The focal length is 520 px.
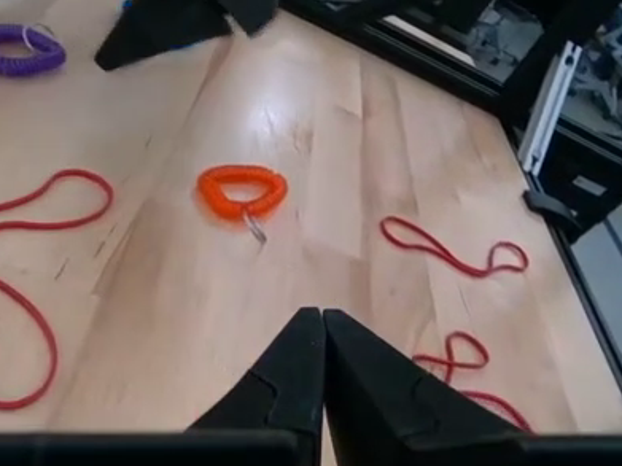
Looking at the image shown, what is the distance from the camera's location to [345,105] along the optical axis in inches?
18.54

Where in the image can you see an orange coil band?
(242, 194)

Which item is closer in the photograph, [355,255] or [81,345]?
[81,345]

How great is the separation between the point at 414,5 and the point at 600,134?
1.123 ft

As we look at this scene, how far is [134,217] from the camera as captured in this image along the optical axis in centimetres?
26.1

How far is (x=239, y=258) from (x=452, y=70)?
45.5 cm

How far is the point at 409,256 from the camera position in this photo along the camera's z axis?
352 mm

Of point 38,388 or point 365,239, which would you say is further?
point 365,239

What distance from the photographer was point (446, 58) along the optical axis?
2.096 feet

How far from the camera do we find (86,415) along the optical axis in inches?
7.19

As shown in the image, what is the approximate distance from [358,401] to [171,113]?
11.85 inches

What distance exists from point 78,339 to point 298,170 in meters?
0.200

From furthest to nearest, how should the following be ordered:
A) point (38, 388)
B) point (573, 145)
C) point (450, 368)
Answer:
point (573, 145) → point (450, 368) → point (38, 388)

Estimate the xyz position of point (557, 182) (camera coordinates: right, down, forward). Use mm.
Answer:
(312, -64, 677)

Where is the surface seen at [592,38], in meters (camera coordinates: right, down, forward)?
(0.305, -0.211, 0.583)

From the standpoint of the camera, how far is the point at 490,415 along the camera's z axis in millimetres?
64

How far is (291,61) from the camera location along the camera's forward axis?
0.484 metres

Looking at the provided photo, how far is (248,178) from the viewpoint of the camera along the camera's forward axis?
0.327 m
